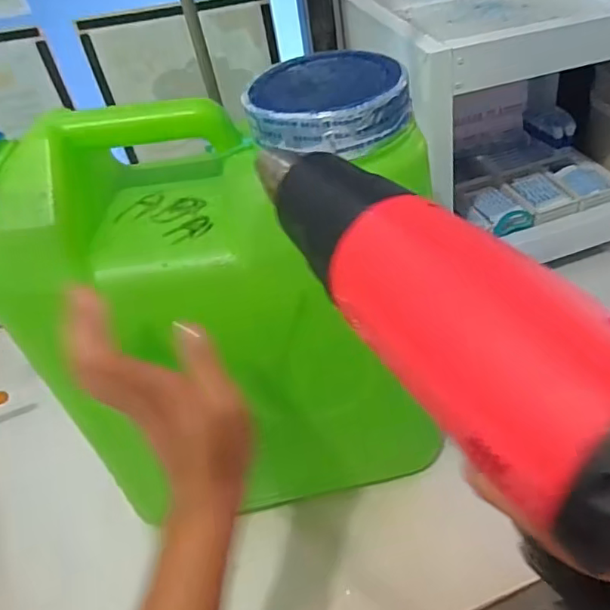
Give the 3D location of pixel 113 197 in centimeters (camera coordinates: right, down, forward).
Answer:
(-14.1, -8.3, 44.4)

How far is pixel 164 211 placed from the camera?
430mm

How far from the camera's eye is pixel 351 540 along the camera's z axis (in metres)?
0.575

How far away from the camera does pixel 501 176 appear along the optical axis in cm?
83.4

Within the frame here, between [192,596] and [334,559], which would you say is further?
[334,559]

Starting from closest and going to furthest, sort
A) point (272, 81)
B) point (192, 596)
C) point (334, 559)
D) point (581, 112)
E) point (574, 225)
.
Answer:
point (192, 596) < point (272, 81) < point (334, 559) < point (574, 225) < point (581, 112)

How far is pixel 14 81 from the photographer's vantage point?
2.393 feet

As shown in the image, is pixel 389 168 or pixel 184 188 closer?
pixel 389 168

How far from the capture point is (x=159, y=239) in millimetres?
406

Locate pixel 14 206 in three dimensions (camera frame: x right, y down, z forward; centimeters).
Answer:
(-18.8, -6.7, 40.0)

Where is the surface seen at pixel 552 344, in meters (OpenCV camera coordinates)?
(0.083, 0.013, 0.179)

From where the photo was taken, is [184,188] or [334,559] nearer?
[184,188]

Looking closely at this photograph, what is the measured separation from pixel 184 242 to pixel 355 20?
1.583ft

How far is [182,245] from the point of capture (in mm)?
405

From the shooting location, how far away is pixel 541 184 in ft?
2.607

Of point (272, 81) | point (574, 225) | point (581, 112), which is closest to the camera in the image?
point (272, 81)

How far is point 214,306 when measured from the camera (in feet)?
1.343

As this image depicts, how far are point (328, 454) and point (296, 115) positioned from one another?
1.115 ft

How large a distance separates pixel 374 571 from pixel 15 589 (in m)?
0.352

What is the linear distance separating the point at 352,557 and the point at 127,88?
0.632 metres

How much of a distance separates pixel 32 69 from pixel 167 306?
490 mm

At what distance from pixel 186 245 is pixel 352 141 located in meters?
0.137

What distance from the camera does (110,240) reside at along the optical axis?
1.352 ft
